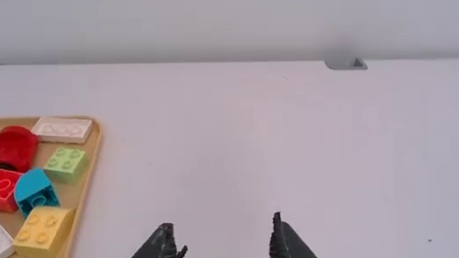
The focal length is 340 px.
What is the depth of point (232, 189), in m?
0.353
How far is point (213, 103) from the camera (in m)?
0.469
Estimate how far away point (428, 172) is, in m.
0.376
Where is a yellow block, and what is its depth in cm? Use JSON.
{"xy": [43, 232], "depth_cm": 28.4}
